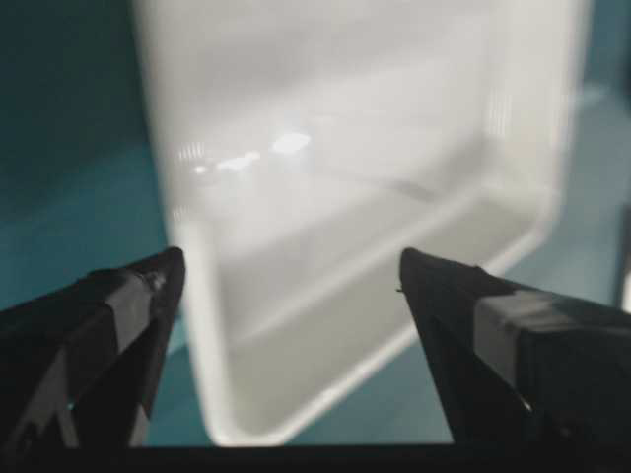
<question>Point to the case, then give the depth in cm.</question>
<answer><346, 149>, 28 cm</answer>
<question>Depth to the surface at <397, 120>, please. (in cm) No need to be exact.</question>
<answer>30 cm</answer>
